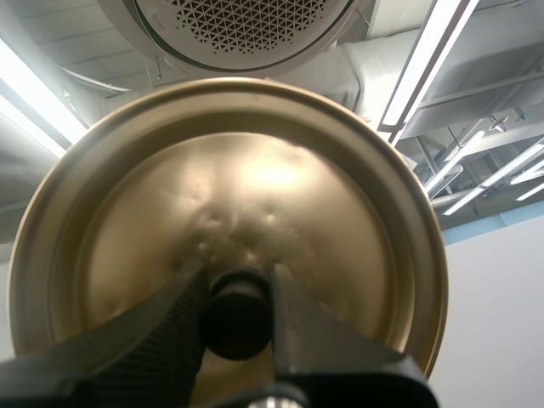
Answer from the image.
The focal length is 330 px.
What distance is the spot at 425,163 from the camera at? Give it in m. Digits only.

4.447

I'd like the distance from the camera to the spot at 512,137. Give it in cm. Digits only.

355.5

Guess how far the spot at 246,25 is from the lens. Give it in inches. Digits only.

38.7

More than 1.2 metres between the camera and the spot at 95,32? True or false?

true

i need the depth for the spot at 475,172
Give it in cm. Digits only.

503.8

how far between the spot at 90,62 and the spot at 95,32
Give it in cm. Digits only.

25.0

